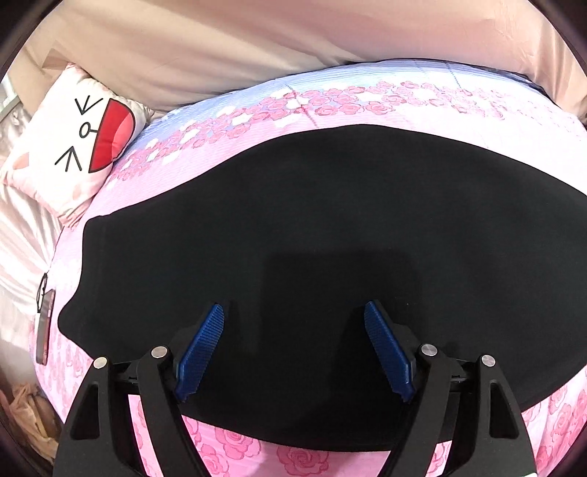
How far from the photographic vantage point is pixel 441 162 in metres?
0.145

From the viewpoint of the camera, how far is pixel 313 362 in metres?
0.111

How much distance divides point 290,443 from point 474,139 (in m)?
0.314

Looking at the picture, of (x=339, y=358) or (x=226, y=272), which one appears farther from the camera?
(x=226, y=272)

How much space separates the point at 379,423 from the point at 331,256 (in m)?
0.101

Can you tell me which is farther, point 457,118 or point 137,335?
point 457,118

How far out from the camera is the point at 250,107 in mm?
317

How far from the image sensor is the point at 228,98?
0.370 meters

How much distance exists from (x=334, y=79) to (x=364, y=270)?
13.75 inches

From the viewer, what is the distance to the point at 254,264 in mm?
146

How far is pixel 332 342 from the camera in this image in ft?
0.372

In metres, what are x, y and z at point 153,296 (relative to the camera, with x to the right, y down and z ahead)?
(-0.114, 0.040, 0.156)

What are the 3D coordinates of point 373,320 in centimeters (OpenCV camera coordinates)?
(3.7, 3.4, 10.0)

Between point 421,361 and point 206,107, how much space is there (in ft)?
1.695

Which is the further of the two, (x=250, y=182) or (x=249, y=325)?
(x=250, y=182)

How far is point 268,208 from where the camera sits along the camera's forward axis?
0.525ft

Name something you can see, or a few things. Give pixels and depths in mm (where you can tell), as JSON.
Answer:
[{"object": "pink rose bedsheet", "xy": [367, 106], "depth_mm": 238}, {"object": "cat-face pillow", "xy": [73, 147]}]

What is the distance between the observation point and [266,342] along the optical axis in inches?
4.79
